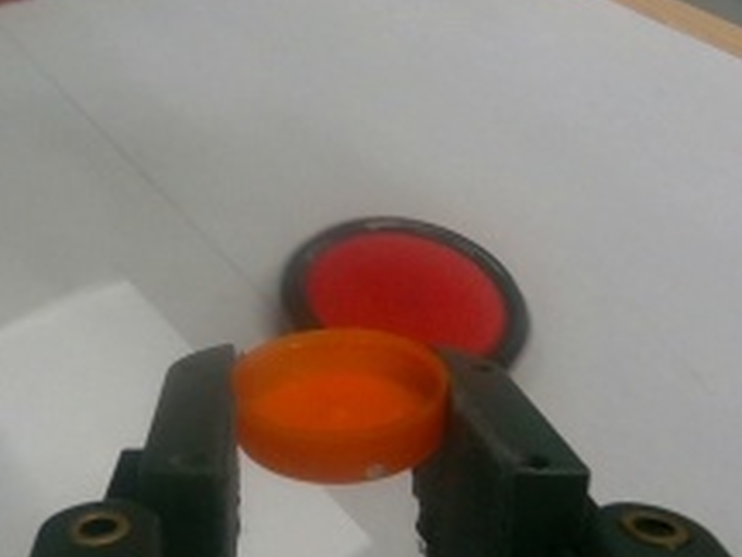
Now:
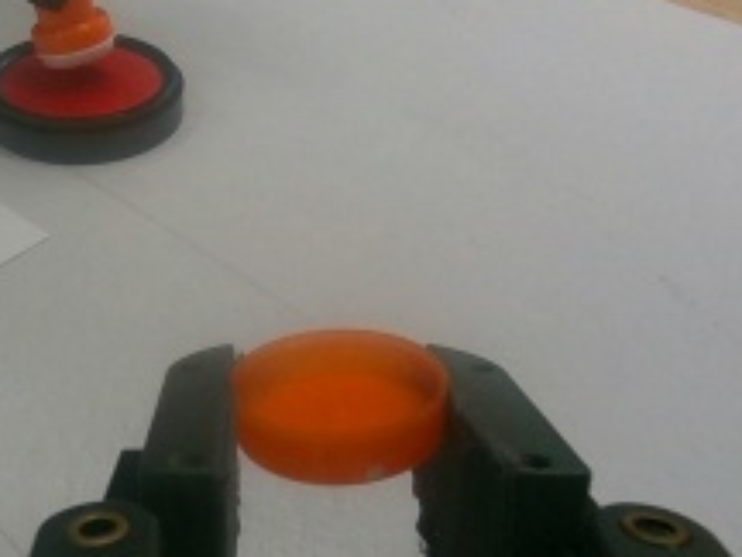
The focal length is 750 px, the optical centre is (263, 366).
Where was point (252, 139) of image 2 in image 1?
[608, 406]
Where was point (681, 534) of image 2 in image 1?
on the gripper
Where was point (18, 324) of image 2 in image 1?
out of view
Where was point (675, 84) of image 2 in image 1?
out of view
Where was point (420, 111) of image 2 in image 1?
out of view
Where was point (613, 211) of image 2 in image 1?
out of view
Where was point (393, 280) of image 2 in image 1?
out of view
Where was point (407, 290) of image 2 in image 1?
out of view
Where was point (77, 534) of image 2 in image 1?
on the gripper
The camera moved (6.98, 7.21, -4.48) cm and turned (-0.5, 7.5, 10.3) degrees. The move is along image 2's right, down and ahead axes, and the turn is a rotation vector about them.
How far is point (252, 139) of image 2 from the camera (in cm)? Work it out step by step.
Same point in image 1: (608, 406)
Lens distortion: small
Corrected for the turn = (608, 406) rotated by (0.5, -7.5, -10.3) degrees = (497, 347)
Shift in x = 497 − 252 = 245 px
Pixels from centre = 497 − 263 = 234 px
Depth = (focal length × move right − pixels from centre × move ahead) ÷ shift = (750 × 6.98 − 234 × (-4.48)) ÷ 245 = (5235 − (-1048.32)) ÷ 245 = 6283.32 ÷ 245 = 25.6 cm
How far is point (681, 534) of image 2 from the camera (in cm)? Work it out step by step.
Same point in image 1: it moves with the camera, so can't triangulate
Depth ≈ 6.8 cm
